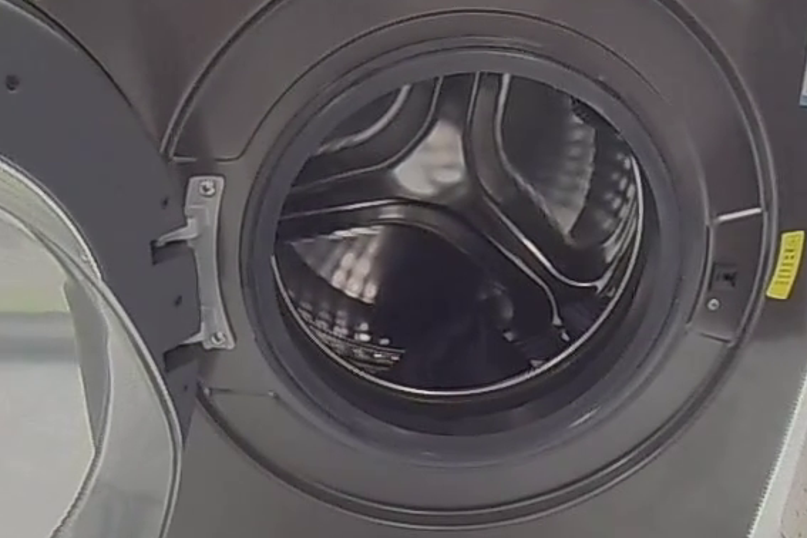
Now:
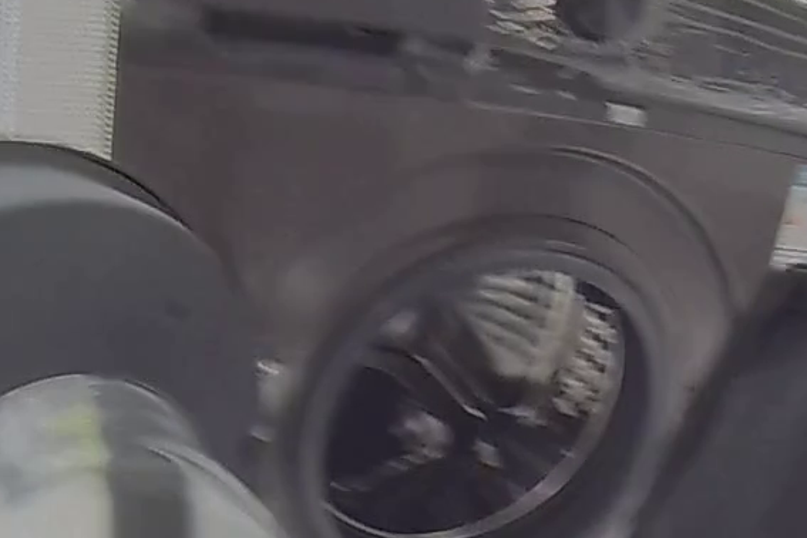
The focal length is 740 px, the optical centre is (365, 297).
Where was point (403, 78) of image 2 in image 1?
out of view
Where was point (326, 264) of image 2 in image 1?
[247, 71]
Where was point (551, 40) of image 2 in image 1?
out of view
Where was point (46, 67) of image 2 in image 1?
out of view
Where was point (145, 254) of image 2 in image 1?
out of view
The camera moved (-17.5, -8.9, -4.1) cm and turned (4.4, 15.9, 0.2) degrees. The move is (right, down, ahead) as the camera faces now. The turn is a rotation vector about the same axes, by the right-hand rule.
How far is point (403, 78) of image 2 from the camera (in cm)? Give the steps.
In image 1: out of view, so can't triangulate
Depth ≈ 43.5 cm
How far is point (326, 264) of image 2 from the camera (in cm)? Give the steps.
In image 1: (247, 71)
Lens distortion: small
Without the rotation = (247, 71) rotated by (-4.4, -15.9, -0.2) degrees = (25, 116)
Parallax in x = 25 - 326 = -301 px
Pixels from centre = 25 - 365 = -340 px
Depth = (focal length · move right - pixels from centre · move ahead) / parallax = (740 · (-17.5) - (-340) · (-4.1)) / (-301) = (-12950 - 1394) / (-301) = -14344 / (-301) = 47.7 cm
